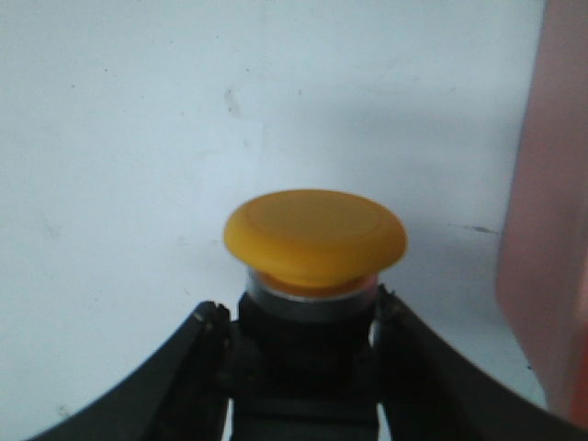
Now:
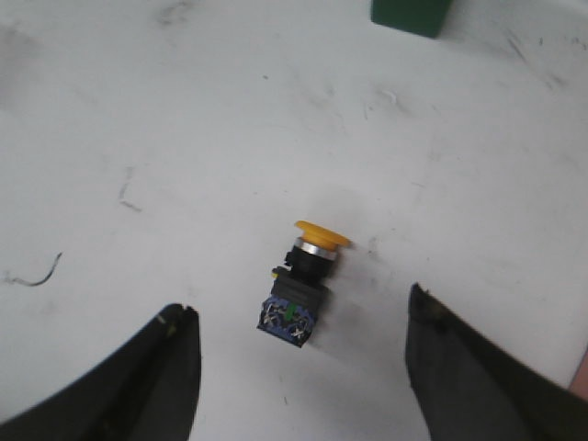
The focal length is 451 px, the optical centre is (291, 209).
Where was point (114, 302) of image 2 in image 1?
out of view
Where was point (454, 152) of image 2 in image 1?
out of view
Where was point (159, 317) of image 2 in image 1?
on the gripper
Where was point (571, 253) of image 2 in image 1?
[479, 16]
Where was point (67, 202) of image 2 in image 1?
out of view
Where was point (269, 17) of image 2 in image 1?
out of view
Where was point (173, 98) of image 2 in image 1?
out of view
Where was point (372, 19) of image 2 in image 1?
out of view
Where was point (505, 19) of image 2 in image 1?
out of view
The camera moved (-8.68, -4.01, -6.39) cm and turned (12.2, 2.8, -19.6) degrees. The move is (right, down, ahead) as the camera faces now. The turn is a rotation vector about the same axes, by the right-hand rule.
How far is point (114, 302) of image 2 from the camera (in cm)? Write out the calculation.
Match in image 1: out of view, so can't triangulate
Depth by eye ≈ 33.2 cm
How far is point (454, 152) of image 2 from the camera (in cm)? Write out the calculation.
Match in image 1: out of view, so can't triangulate
Depth by eye ≈ 31.6 cm
